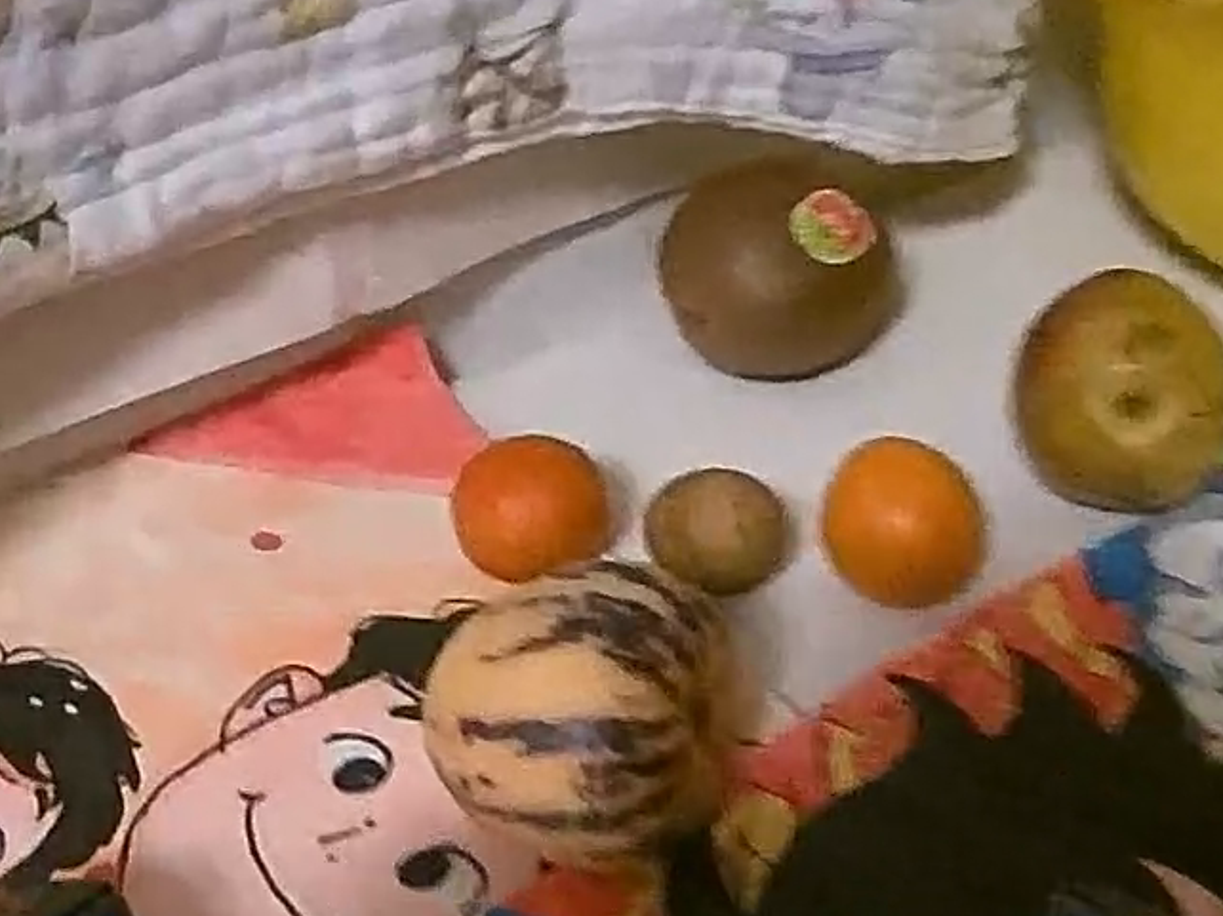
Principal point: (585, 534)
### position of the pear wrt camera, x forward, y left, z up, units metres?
[0.278, -0.112, 0.035]

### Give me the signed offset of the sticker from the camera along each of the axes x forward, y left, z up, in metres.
[0.337, -0.060, 0.079]

